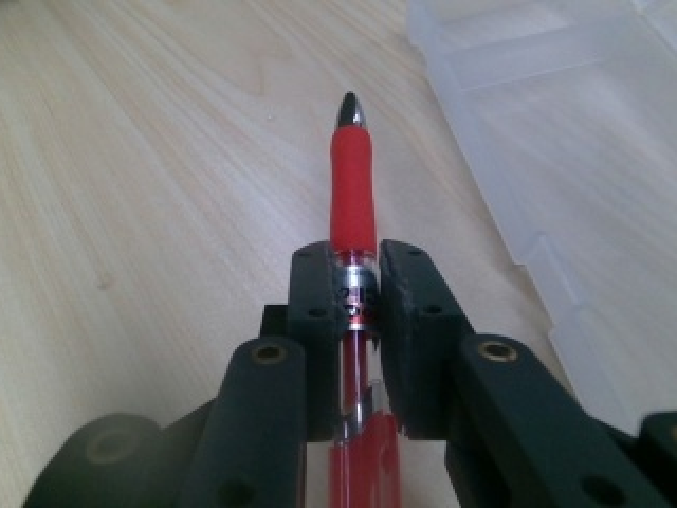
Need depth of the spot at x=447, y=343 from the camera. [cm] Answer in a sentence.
By my estimate, the spot at x=447, y=343 is 7.6 cm from the camera.
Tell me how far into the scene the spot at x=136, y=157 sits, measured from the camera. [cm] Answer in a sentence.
Measured from the camera, the spot at x=136, y=157 is 17.4 cm away.
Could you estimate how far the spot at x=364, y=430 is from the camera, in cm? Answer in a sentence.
Looking through the camera, the spot at x=364, y=430 is about 8.2 cm away.
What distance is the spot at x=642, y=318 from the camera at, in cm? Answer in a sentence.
Relative to the camera, the spot at x=642, y=318 sits at a depth of 13.4 cm.
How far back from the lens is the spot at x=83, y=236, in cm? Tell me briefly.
The scene depth at the spot at x=83, y=236 is 15.8 cm.
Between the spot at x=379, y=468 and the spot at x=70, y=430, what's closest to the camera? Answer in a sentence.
Looking at the spot at x=379, y=468 and the spot at x=70, y=430, what sits nearer the lens is the spot at x=379, y=468.
